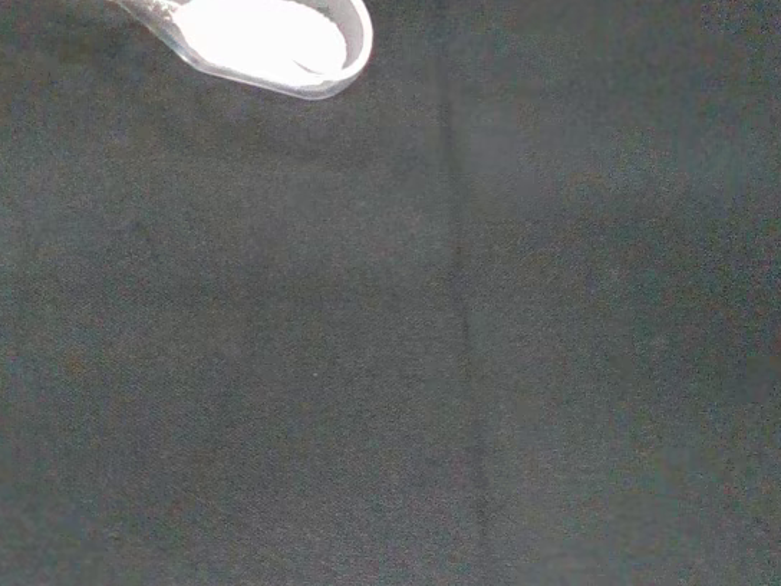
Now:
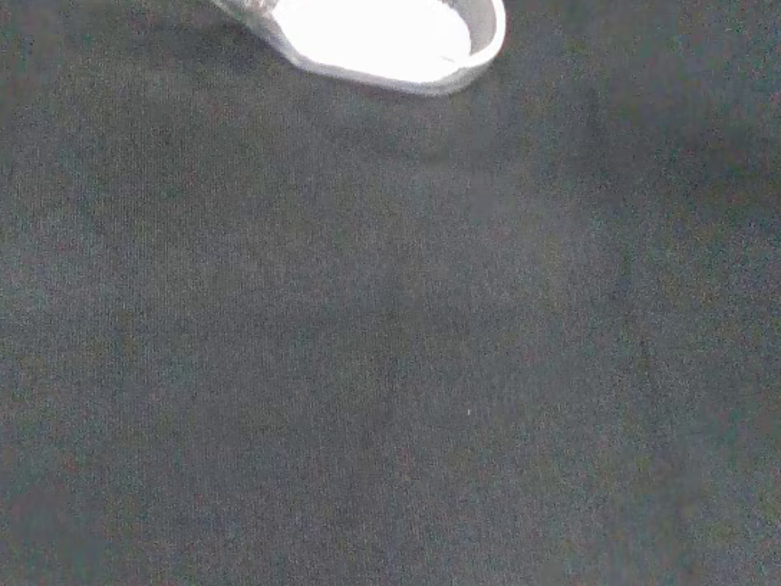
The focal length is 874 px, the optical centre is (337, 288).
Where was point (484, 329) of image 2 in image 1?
[335, 305]
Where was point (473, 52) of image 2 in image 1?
[346, 64]
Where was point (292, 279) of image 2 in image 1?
[175, 255]
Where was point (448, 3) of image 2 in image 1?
[329, 17]
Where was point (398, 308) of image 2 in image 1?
[264, 284]
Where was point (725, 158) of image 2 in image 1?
[556, 166]
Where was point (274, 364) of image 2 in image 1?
[155, 327]
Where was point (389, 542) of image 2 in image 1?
[239, 475]
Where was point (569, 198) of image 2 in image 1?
[419, 196]
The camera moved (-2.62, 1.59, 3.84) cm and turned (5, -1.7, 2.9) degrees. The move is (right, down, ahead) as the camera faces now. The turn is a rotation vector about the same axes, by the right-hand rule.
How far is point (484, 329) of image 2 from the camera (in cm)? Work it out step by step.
Same point in image 1: (335, 305)
Lens distortion: small
With the camera's turn undone = (335, 305) rotated by (-5, 1.7, -2.9) degrees = (364, 381)
Disparity in x = 364 - 484 = -120 px
Pixels from centre = 364 - 337 = 27 px
Depth = (focal length * move right - pixels from centre * move ahead) / disparity = (874 * (-2.62) - 27 * 3.84) / (-120) = (-2289.88 - 103.68) / (-120) = -2393.56 / (-120) = 19.9 cm
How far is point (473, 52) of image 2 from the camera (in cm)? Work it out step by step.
Same point in image 1: (346, 64)
Lens distortion: small
With the camera's turn undone = (346, 64) rotated by (-5, 1.7, -2.9) degrees = (362, 143)
Disparity in x = 362 - 473 = -111 px
Pixels from centre = 362 - 337 = 25 px
Depth = (focal length * move right - pixels from centre * move ahead) / disparity = (874 * (-2.62) - 25 * 3.84) / (-111) = (-2289.88 - 96) / (-111) = -2385.88 / (-111) = 21.5 cm
